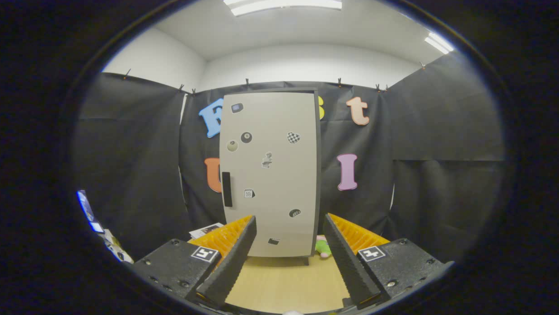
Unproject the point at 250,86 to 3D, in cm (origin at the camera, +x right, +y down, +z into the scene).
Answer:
(-25.7, -69.7, 112.5)

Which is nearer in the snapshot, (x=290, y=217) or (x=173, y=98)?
(x=290, y=217)

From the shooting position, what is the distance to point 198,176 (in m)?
1.068

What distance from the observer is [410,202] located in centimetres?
72.3

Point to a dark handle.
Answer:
(226, 190)

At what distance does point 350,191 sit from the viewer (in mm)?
1001

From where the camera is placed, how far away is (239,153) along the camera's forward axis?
0.546 m

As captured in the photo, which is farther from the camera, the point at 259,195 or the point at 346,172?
the point at 346,172

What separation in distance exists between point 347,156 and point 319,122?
24.48 inches

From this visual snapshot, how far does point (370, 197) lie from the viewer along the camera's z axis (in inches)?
38.46

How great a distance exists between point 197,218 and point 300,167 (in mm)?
1095

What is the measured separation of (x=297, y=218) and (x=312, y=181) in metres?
0.178

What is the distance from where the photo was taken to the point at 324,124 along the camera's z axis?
3.435 ft

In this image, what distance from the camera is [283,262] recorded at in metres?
0.597

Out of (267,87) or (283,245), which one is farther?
(267,87)

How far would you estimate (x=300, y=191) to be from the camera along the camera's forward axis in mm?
526

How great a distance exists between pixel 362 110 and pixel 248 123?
3.165 feet

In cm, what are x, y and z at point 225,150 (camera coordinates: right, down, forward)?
(-21.0, -3.4, 55.0)

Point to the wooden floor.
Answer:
[282,284]
